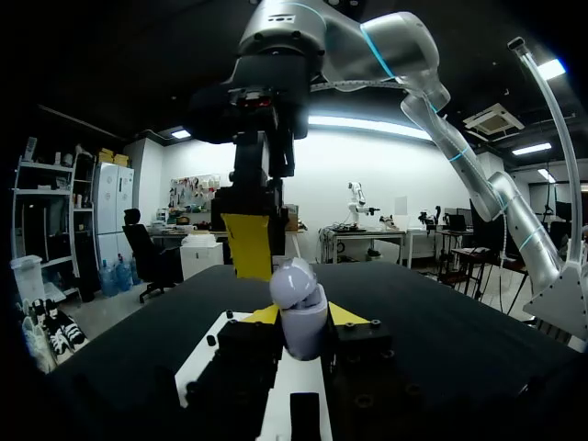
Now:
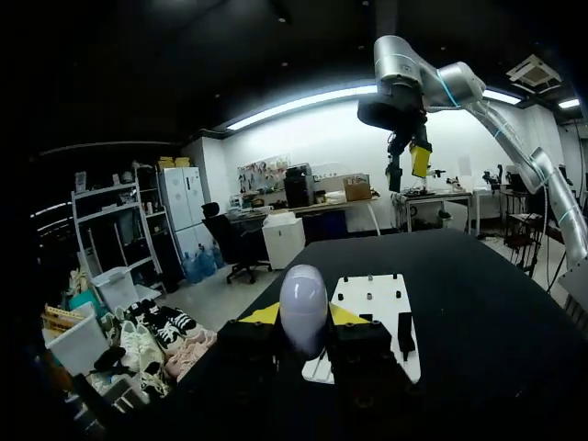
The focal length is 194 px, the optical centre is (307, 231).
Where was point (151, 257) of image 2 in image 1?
[71, 257]
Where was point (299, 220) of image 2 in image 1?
[220, 244]
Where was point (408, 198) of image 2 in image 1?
[336, 234]
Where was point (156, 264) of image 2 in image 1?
[75, 266]
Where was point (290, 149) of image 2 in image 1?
[225, 170]
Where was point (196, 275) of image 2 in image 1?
[111, 287]
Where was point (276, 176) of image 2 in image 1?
[205, 196]
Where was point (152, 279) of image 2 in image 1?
[69, 282]
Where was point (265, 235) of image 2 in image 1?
[182, 256]
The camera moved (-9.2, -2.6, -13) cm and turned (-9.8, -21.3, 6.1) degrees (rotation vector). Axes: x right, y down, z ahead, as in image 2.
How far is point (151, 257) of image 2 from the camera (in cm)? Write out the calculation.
Match in image 1: (71, 257)
Lens distortion: too large to triangulate
Depth ≈ 219.2 cm
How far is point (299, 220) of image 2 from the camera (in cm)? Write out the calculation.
Match in image 1: (220, 244)
Lens distortion: too large to triangulate
Depth ≈ 253.4 cm
